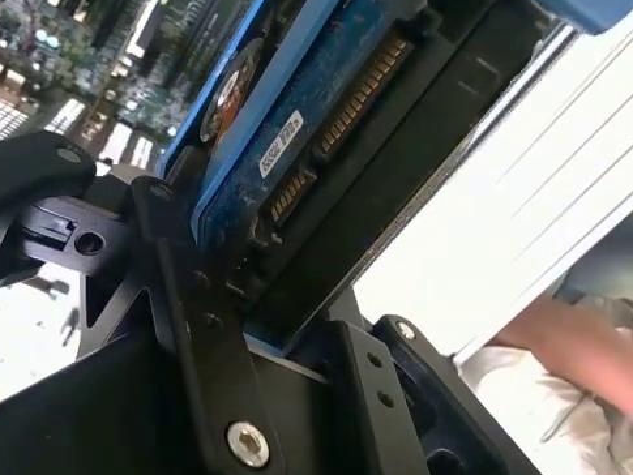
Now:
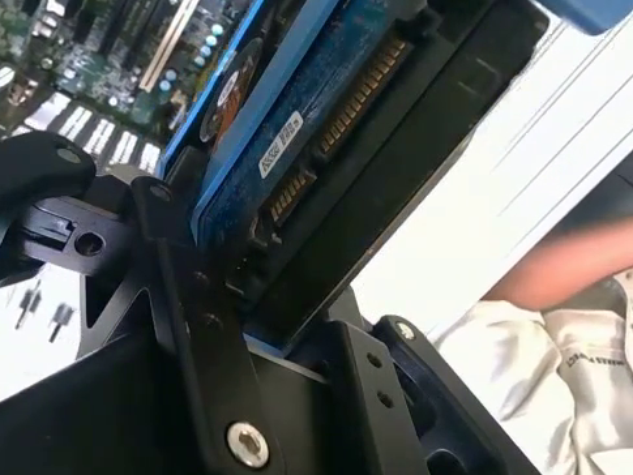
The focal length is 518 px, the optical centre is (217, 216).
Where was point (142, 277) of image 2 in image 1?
on the gripper
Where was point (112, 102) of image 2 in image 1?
[171, 132]
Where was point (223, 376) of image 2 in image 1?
on the gripper
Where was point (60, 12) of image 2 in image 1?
[139, 54]
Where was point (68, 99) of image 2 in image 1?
[130, 130]
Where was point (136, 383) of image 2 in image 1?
on the gripper
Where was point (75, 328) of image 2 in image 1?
hidden
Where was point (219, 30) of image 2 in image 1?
hidden
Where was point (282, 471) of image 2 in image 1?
on the gripper
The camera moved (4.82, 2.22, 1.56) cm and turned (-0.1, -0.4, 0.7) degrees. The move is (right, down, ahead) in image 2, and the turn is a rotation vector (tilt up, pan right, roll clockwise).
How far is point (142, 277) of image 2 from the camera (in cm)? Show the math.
Match in image 1: it moves with the camera, so can't triangulate
Depth: about 9.2 cm
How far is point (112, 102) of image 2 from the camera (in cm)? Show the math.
Match in image 1: (171, 132)
Lens distortion: small
Without the rotation = (171, 132) rotated by (0.1, 0.4, -0.7) degrees = (174, 132)
Shift in x = 174 - 112 = 62 px
Pixels from centre = 174 - 217 = -43 px
Depth = (focal length * move right - pixels from centre * move ahead) / shift = (518 * 4.82 - (-43) * 1.56) / 62 = (2496.76 - (-67.08)) / 62 = 2563.84 / 62 = 41.4 cm
